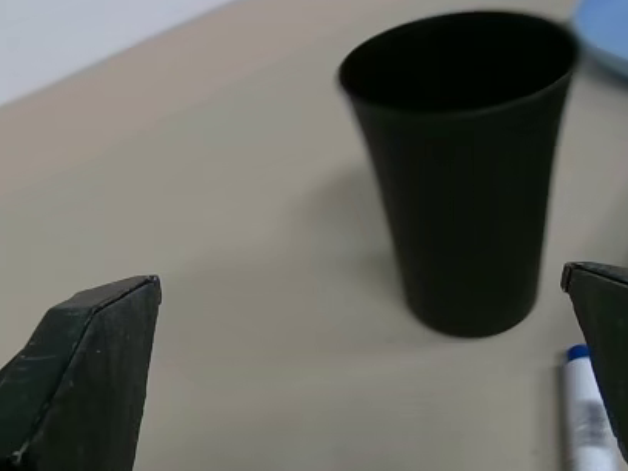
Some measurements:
- I'd like the distance from the camera to pixel 116,317.
A: 3.9cm
B: 1.8cm
C: 8.3cm
D: 0.9cm
- C
- what's the real distance pixel 45,333 to pixel 479,428
A: 17.6cm
B: 9.3cm
- A
- How far from the camera would you say pixel 106,374 is?
A: 4.0cm
B: 7.8cm
- B
- Check which of pixel 351,350 and pixel 479,428 is farther from the camera.
A: pixel 351,350
B: pixel 479,428
- A
- So how far is pixel 116,317 from pixel 106,374?
- 0.9cm.
